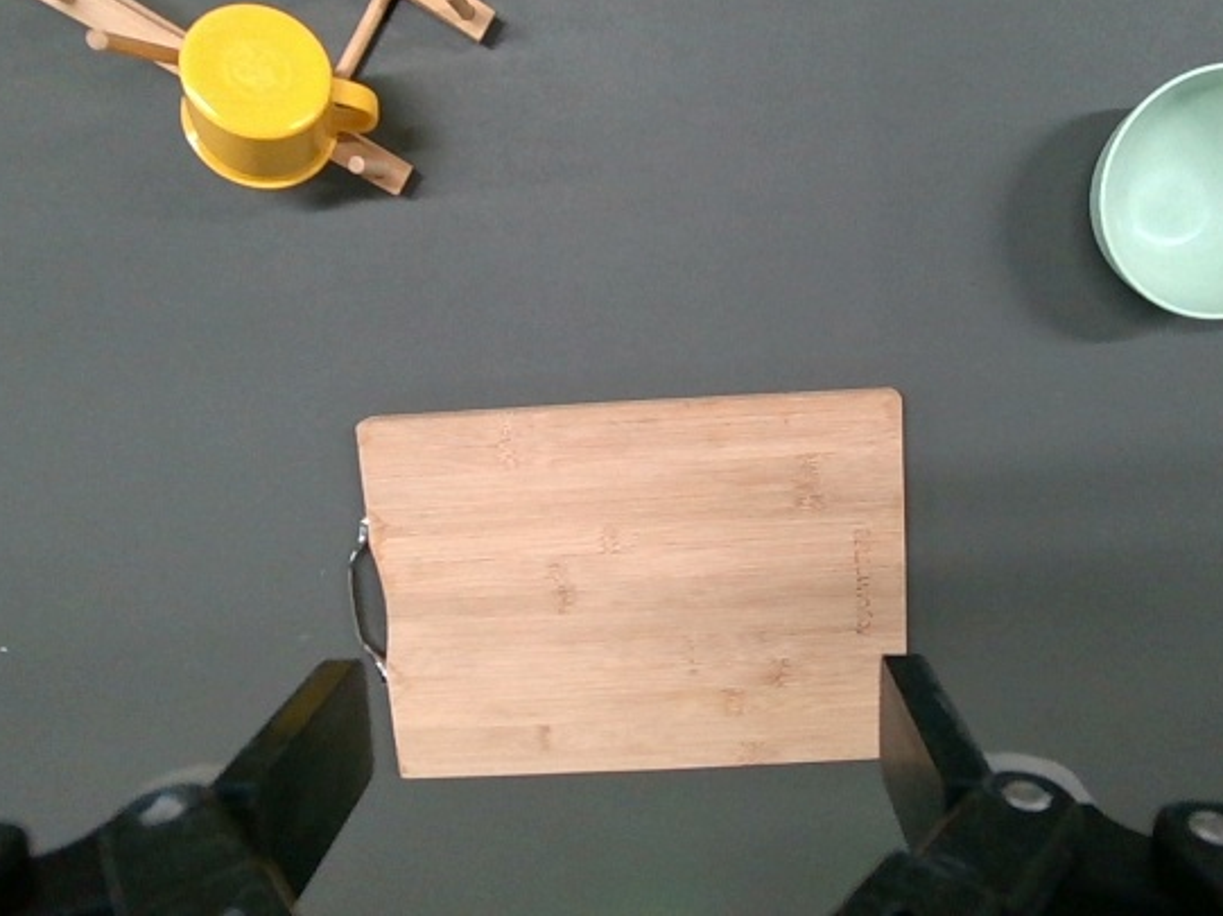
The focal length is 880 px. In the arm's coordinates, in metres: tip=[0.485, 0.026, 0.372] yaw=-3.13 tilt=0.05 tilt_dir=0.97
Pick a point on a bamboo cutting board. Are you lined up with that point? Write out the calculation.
Bamboo cutting board: pixel (658, 582)
Going straight down, the gripper lands at: (682, 408)
Gap right in the picture ≈ -0.017 m
Gap up in the picture ≈ -0.110 m
Picture right, in the arm's axes = (cos(yaw), sin(yaw)) = (cos(-3.13), sin(-3.13)) = (-1.000, -0.012)
Picture up, in the arm's axes = (-sin(yaw), cos(yaw)) = (0.012, -1.000)
Move = gap right × picture right + gap up × picture up = -0.017 × (-1.000, -0.012) + (-0.110) × (0.012, -1.000) = (0.016, 0.110) m
New position = tip + move = (0.485, 0.026) + (0.016, 0.110) = (0.501, 0.136) m
Length of the move = √(0.016² + 0.110²) = 0.111 m
Lined up (within 0.02 m)? 0.111 ≥ 0.02, so no
